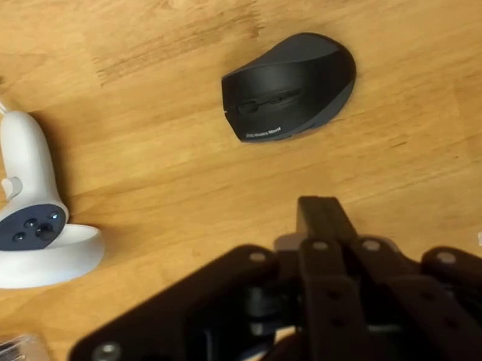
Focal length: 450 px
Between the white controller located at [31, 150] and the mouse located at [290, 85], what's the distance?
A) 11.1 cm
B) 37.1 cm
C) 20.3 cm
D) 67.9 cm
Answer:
C
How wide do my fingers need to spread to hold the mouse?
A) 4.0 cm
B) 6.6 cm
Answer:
B
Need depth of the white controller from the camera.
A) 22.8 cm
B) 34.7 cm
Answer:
B
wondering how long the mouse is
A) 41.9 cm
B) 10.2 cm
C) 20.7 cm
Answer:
B
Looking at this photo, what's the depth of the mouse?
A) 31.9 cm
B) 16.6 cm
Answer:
A
